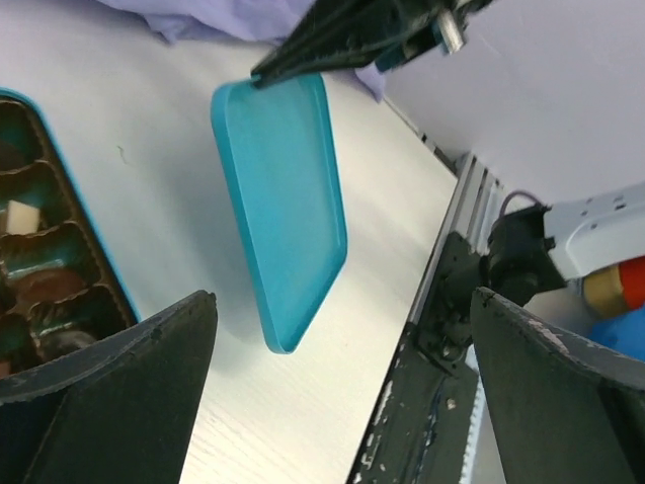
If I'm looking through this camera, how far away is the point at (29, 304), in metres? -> 0.241 m
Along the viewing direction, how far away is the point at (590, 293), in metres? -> 0.727 m
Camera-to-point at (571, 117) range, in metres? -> 0.633 m
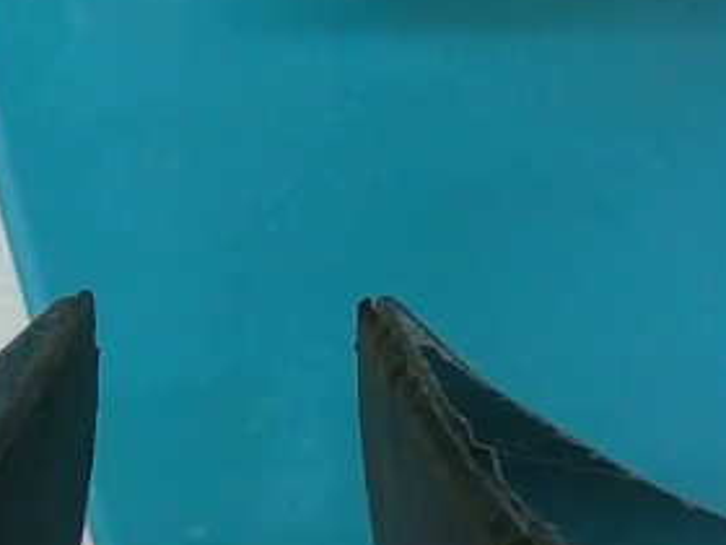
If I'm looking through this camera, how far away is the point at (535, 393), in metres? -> 0.213 m
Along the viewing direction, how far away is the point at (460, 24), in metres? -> 0.211 m
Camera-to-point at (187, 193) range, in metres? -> 0.198 m
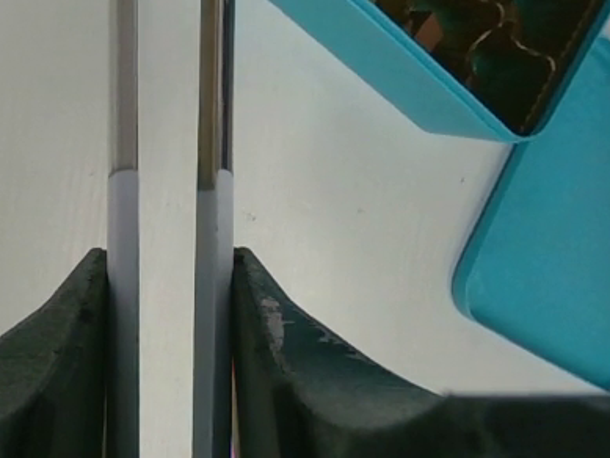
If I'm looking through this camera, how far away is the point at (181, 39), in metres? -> 0.296 m
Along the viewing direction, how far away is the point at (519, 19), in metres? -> 0.369 m
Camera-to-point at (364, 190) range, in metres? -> 0.367 m
